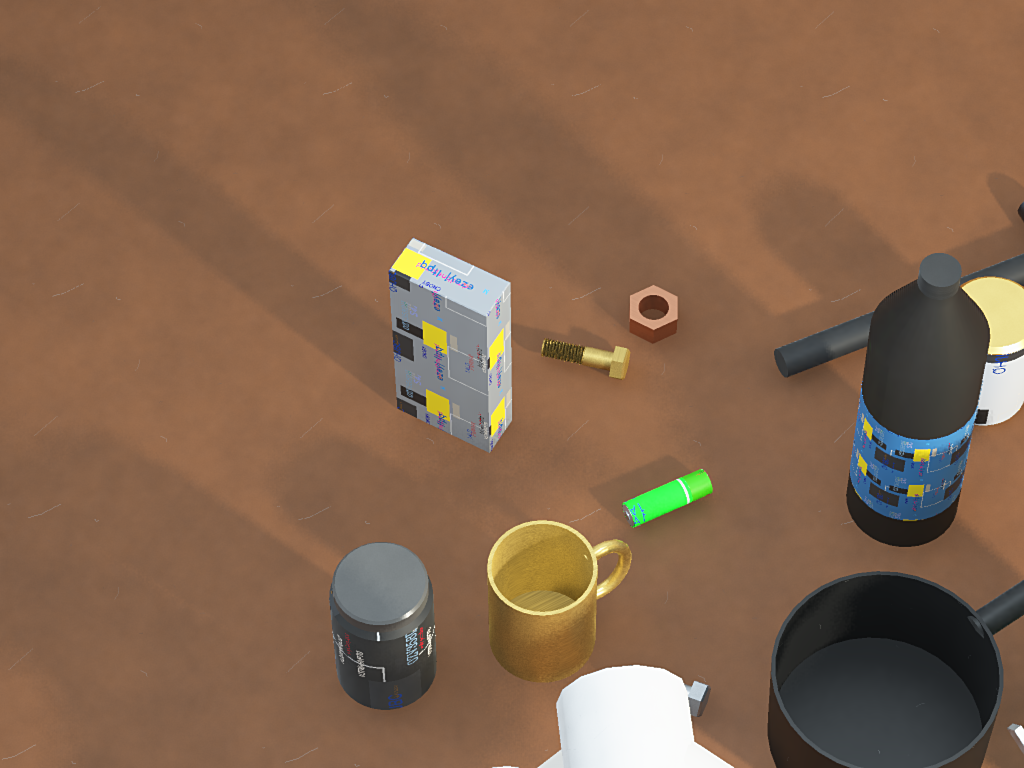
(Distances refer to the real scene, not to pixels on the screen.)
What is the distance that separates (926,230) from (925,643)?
401 mm

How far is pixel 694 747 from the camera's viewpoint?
7.365 ft

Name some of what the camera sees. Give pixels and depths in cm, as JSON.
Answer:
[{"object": "jar", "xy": [383, 626], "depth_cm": 247.5}, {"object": "bolt", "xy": [589, 356], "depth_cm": 273.6}]

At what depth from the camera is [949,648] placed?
257.6cm

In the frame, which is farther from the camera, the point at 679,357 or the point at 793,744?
the point at 679,357

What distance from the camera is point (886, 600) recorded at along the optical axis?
8.409 ft

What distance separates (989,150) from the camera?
287.3 cm

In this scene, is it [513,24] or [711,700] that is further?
[513,24]

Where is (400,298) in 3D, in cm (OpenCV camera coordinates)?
(-8.5, -6.5, 259.5)

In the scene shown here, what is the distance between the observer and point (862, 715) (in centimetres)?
257.1

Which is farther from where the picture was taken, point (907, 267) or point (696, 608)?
point (907, 267)

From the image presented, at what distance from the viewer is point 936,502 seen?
2.610 m

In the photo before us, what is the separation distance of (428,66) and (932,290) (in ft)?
2.170

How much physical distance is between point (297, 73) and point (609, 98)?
0.884 ft

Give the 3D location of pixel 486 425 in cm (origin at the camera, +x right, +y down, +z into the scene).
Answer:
(-2.0, 3.3, 267.6)

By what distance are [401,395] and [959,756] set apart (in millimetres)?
551

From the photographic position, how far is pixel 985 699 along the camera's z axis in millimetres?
2545

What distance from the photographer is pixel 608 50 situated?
115.58 inches
